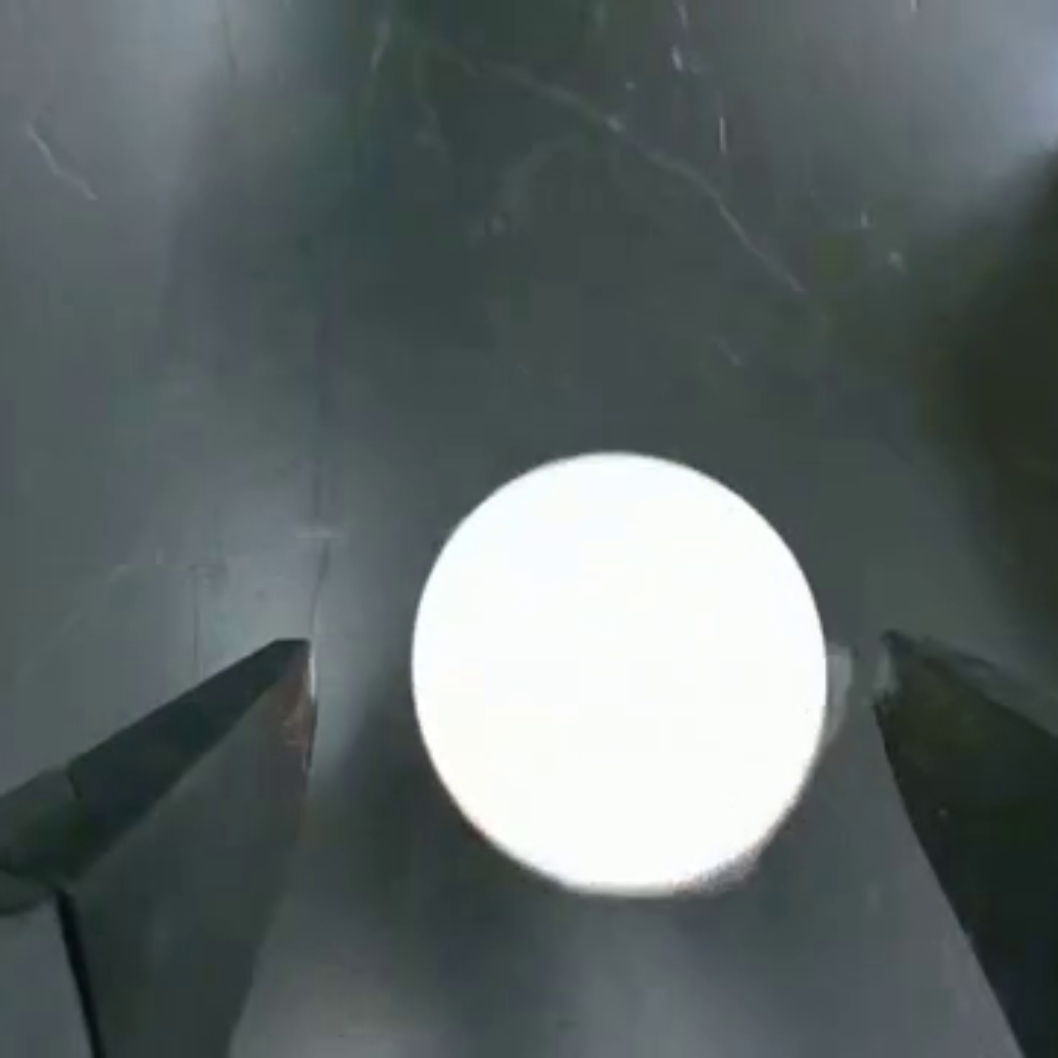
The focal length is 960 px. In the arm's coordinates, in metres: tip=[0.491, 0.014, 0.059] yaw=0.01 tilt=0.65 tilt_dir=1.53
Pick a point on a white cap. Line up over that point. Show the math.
White cap: pixel (621, 642)
Going straight down, the gripper lands at: (618, 683)
Error right in the picture: about -0.001 m
Error up in the picture: about 0.003 m
Picture right, in the arm's axes = (cos(yaw), sin(yaw)) = (cos(0.01), sin(0.01)) = (1.000, 0.010)
Picture up, in the arm's axes = (-sin(yaw), cos(yaw)) = (-0.010, 1.000)
Move = error right * picture right + error up * picture up = -0.001 * (1.000, 0.010) + 0.003 * (-0.010, 1.000) = (-0.001, 0.003) m
Goal = tip + move = (0.491, 0.014) + (-0.001, 0.003) = (0.490, 0.017) m
Length of the move = sqrt((-0.001)^2 + 0.003^2) = 0.003 m
Lined up before moving (within 0.02 m)? 0.003 < 0.02, so yes
